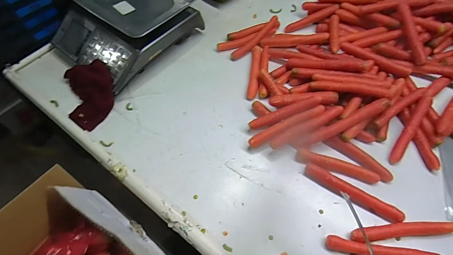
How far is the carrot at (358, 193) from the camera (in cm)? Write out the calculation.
Endpoints: (305, 168), (404, 220)
Actual size ~ 23.2 cm
Apparent size = sqrt((404 - 305)**2 + (220 - 168)**2) = 112 px
Focal length ~ 260 px
Depth = focal length * actual size / apparent size = 260 * 23.2 / 112 = 53.9 cm
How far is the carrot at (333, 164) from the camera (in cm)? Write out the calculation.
Endpoints: (296, 153), (380, 180)
Actual size ~ 19.3 cm
Apparent size = sqrt((380 - 296)**2 + (180 - 153)**2) = 88 px
Depth = focal length * actual size / apparent size = 260 * 19.3 / 88 = 57.0 cm
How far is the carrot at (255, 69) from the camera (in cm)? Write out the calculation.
Endpoints: (258, 46), (251, 100)
Actual size ~ 15.3 cm
Apparent size = sqrt((258 - 251)**2 + (100 - 46)**2) = 54 px
Depth = focal length * actual size / apparent size = 260 * 15.3 / 54 = 73.7 cm
